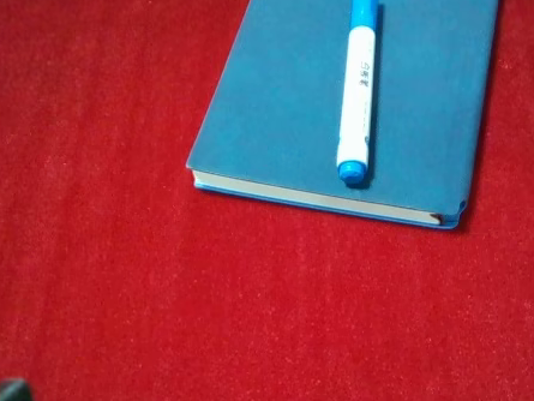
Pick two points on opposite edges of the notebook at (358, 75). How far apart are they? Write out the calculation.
Physical size ≈ 15.3 cm
Edges: (230, 55), (482, 95)
Apparent size = √((482 - 230)² + (95 - 55)²) = 255 px
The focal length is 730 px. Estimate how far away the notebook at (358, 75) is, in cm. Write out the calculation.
Distance = focal length · physical size / apparent size = 730 · 15.3 / 255 = 43.8 cm
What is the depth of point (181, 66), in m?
0.47
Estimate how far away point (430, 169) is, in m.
0.40
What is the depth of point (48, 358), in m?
0.37
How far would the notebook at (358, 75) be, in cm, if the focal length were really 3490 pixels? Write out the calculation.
Distance = focal length · physical size / apparent size = 3490 · 15.3 / 255 = 209.4 cm
